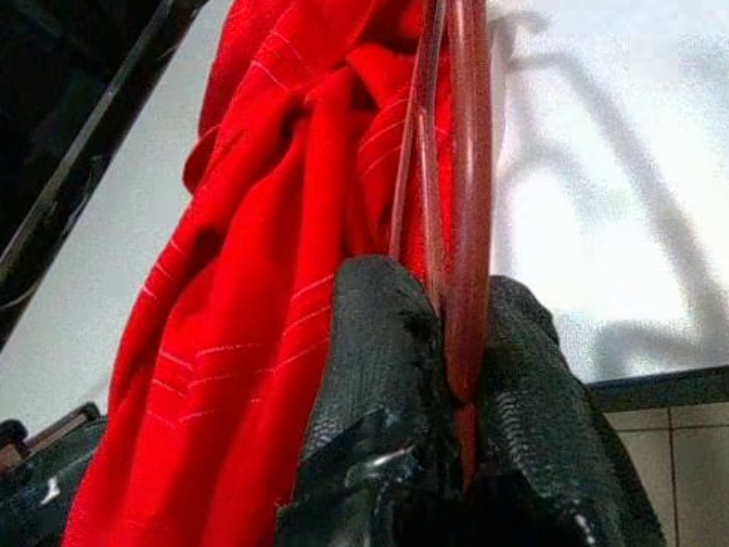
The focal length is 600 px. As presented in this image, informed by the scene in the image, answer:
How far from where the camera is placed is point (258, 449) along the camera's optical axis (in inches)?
5.67

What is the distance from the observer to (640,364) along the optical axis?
135 millimetres

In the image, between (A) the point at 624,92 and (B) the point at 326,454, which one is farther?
(A) the point at 624,92

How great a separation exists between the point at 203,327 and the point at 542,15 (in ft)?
0.563

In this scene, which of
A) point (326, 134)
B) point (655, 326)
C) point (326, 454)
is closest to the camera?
point (326, 454)

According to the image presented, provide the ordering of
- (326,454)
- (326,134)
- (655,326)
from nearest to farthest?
(326,454)
(655,326)
(326,134)

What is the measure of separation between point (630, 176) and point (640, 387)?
58mm

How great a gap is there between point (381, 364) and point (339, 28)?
0.657 feet

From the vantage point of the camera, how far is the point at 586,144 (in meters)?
0.176

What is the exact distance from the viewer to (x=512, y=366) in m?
0.066

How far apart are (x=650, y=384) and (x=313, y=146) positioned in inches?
4.64

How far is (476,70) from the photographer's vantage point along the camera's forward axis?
6.2 centimetres

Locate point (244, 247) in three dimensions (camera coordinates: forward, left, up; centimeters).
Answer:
(16.9, 3.3, 0.7)

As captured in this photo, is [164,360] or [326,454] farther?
[164,360]

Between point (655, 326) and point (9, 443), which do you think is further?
point (9, 443)

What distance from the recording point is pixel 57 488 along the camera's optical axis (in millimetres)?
190

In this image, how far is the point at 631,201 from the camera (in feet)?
0.513

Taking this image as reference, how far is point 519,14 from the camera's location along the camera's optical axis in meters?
0.234

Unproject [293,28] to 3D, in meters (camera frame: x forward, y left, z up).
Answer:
(0.230, 0.028, 0.096)

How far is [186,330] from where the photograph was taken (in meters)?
0.168

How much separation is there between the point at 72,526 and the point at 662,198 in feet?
0.559

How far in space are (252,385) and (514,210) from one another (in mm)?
94

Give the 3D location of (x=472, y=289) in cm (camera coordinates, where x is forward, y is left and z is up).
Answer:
(6.5, -1.2, -0.2)
